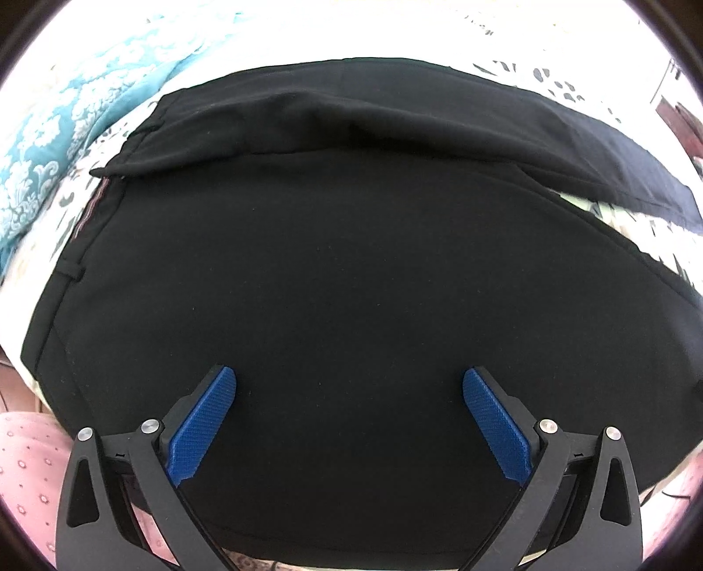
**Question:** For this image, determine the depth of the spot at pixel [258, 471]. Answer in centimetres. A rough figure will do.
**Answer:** 9 cm or so.

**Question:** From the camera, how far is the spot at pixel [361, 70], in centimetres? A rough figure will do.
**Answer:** Close to 23 cm.

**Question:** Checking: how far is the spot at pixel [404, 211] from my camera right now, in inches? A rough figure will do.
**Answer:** Its depth is about 5 in.

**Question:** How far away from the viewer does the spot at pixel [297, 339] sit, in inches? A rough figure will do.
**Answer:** That's 4 in.

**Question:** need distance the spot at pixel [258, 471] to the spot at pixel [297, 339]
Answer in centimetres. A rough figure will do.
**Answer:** Somewhere around 6 cm.

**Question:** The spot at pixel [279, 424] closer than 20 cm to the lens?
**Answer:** Yes

